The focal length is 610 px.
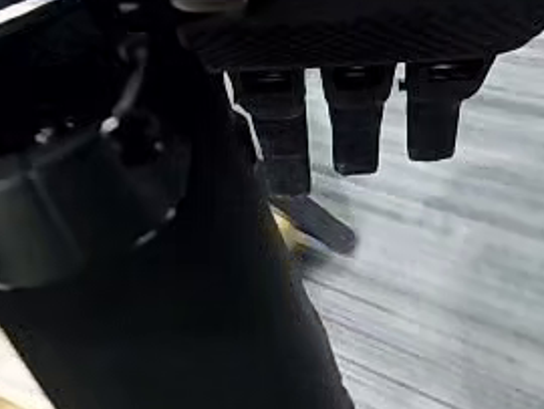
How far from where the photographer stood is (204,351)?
6.5 centimetres

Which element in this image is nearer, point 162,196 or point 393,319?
point 162,196

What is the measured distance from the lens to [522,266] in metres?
0.589

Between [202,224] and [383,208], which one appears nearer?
[202,224]

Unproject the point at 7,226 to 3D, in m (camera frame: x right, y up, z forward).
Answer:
(-0.024, -0.002, 0.055)

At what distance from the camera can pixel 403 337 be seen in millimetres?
617

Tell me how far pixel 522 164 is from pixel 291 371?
60.7 cm

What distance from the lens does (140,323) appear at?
0.062 metres

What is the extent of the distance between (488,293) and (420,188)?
134 mm

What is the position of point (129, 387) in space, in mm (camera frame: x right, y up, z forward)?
(-16, -20, 66)

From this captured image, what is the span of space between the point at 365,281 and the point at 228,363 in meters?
0.597

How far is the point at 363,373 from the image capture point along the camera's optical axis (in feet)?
2.046

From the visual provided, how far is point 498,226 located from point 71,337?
0.602 metres

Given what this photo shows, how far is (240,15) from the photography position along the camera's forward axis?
5.9 cm

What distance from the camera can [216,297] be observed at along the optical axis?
2.50 inches

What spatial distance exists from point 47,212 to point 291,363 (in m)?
0.033

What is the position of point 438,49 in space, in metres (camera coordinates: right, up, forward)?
(0.018, 0.017, 0.068)

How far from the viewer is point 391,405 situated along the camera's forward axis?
602mm

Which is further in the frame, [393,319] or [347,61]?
[393,319]

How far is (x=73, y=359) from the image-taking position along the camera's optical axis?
2.52 inches

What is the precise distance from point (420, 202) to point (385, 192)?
4.1 cm
